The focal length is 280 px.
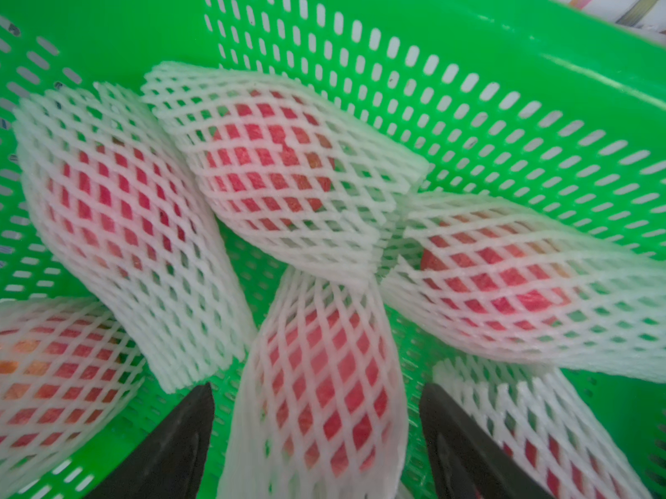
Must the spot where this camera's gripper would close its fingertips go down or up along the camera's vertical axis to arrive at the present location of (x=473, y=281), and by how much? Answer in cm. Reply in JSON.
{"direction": "up", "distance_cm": 3.7}

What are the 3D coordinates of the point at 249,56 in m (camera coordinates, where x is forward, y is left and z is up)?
(0.130, 0.040, 0.087)

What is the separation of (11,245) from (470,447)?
201 mm

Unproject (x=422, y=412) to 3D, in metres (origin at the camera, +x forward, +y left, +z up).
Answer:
(0.100, -0.030, -0.052)

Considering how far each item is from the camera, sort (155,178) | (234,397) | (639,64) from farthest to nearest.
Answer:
(234,397), (155,178), (639,64)

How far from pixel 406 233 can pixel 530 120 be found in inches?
2.16

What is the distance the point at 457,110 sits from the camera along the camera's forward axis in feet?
0.355

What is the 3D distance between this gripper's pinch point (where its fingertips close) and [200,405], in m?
0.038

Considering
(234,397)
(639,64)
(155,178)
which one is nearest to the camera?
(639,64)

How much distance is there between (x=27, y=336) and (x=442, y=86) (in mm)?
184

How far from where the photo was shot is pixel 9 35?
3.84 inches

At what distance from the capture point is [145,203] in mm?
111

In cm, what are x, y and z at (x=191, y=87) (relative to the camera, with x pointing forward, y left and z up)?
(11.8, 6.2, 6.7)

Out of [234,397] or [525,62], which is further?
[234,397]

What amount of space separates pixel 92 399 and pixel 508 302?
0.586ft

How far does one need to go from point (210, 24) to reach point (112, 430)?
20.6 centimetres

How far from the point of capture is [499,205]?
11.8 centimetres

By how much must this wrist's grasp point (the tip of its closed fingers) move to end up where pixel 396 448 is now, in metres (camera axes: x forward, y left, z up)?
(0.003, -0.027, -0.016)

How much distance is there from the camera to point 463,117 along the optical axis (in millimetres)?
110

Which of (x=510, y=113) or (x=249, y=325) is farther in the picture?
(x=249, y=325)

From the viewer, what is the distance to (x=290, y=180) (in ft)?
0.340

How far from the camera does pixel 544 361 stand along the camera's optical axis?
11.4 cm

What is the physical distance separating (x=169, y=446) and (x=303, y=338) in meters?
0.050

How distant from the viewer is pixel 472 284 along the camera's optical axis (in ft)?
0.352

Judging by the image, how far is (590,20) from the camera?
0.081 meters

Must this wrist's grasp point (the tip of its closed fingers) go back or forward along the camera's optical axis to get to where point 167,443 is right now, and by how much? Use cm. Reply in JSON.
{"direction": "back", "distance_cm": 2.9}
